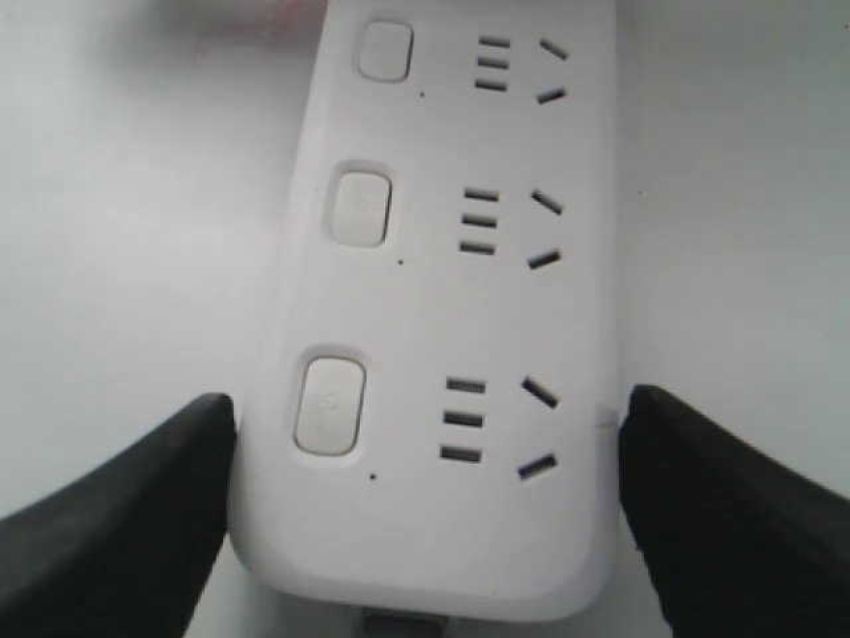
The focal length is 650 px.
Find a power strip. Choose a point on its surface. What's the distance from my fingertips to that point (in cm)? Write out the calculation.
Where the fingertips would meet: at (431, 463), depth ≈ 12.0 cm
Power strip: at (426, 468), depth ≈ 10.7 cm
Ahead = object depth − fingertip depth = 10.7 − 12.0 = -1.3 cm
Right of the fingertips ≈ -0.1 cm
Down from the fingertips ≈ -0.3 cm
Total distance = √(ahead² + right² + down²) = √((-1.3)² + (-0.1)² + (-0.3)²) = 1.3 cm
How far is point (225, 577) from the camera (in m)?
0.063
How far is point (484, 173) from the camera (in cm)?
12.8
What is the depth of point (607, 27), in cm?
14.8
